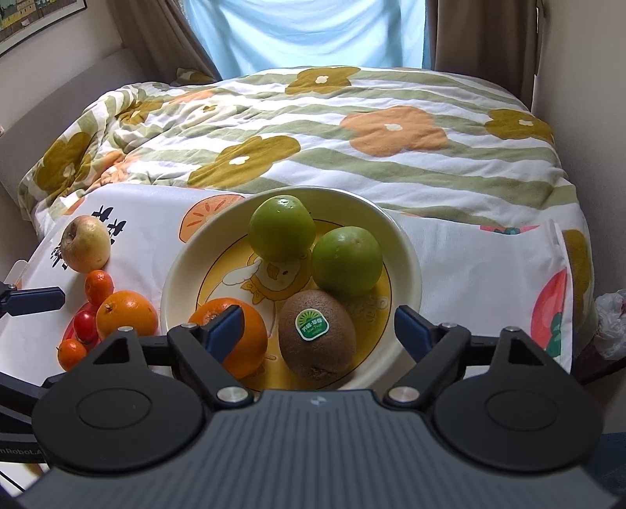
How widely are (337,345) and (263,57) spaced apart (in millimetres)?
1644

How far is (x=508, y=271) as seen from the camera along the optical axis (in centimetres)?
21.1

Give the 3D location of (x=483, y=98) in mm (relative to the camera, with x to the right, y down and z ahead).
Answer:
(568, -490, 788)

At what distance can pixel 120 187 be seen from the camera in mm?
415

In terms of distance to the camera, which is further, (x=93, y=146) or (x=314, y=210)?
(x=93, y=146)

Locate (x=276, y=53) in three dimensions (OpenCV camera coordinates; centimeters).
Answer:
(-21.6, -101.9, 133.1)

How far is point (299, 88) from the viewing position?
0.99 m

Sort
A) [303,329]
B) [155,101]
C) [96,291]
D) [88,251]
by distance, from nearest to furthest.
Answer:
[303,329]
[96,291]
[88,251]
[155,101]

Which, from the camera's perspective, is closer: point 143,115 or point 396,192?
point 396,192

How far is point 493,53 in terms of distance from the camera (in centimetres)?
88.5

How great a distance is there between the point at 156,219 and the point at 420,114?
73.3 centimetres

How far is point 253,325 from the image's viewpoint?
6.93 inches

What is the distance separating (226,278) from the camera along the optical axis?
0.819ft

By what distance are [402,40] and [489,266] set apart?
4.510ft

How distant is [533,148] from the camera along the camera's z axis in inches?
21.41

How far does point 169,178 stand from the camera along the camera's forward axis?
760mm

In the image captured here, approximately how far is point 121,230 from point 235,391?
1.232ft

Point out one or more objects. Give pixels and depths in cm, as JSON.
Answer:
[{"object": "bowl", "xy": [407, 251], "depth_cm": 20.5}, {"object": "kiwi", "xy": [318, 335], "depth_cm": 16.5}]
